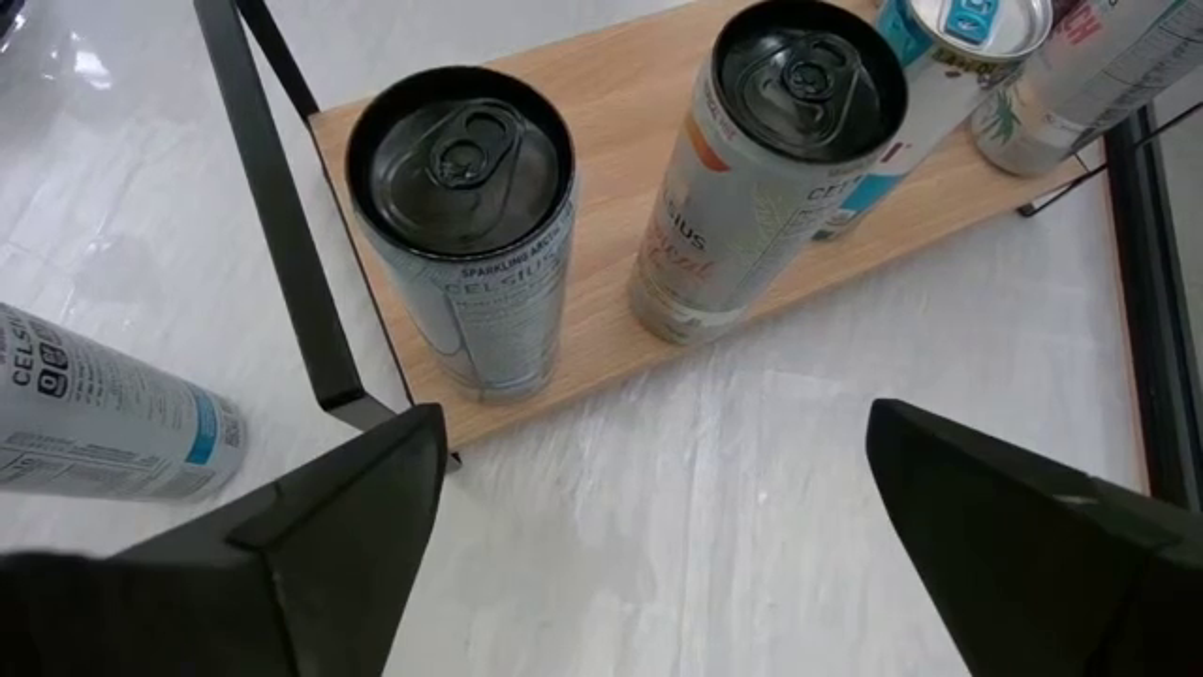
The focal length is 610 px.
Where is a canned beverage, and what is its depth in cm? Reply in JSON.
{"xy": [461, 168], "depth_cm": 14.6}
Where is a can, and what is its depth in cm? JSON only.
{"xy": [115, 431], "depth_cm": 21.4}
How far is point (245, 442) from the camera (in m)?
0.306
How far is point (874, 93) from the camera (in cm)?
16.7
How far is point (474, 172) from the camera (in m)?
0.146
